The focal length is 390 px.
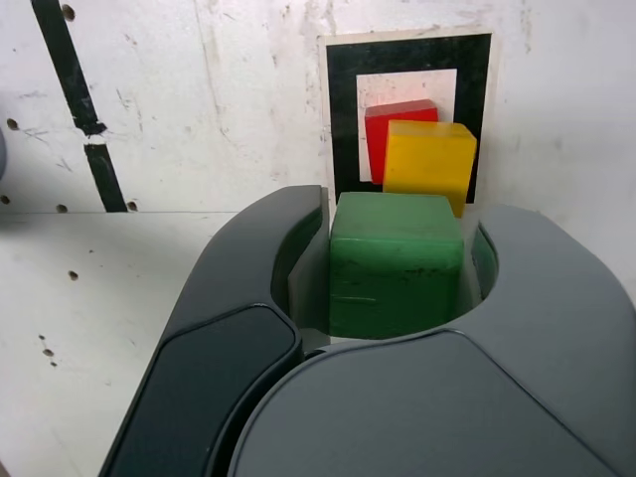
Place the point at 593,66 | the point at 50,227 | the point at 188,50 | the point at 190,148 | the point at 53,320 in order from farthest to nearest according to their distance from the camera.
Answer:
1. the point at 53,320
2. the point at 50,227
3. the point at 190,148
4. the point at 188,50
5. the point at 593,66

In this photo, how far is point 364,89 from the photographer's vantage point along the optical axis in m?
0.245

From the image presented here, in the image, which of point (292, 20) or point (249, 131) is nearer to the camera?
point (292, 20)

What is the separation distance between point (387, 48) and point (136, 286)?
0.924 ft

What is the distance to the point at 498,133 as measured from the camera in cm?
24.5

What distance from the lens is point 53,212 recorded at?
32.4cm

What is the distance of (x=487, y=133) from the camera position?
0.246 m

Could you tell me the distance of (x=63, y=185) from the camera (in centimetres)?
31.1

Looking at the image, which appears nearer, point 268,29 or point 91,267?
point 268,29

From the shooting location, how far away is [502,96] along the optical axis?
0.771ft

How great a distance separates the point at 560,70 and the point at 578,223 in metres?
0.103

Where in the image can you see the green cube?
(395, 262)

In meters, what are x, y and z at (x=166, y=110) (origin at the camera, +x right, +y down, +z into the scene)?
(-0.104, -0.090, 0.270)

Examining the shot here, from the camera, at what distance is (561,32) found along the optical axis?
21.6 cm

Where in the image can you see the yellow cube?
(429, 164)

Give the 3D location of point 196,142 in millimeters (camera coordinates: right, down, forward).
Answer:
(-85, -69, 278)

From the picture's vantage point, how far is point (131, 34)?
25.1 centimetres

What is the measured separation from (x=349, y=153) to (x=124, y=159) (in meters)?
0.170

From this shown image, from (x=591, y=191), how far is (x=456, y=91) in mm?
112
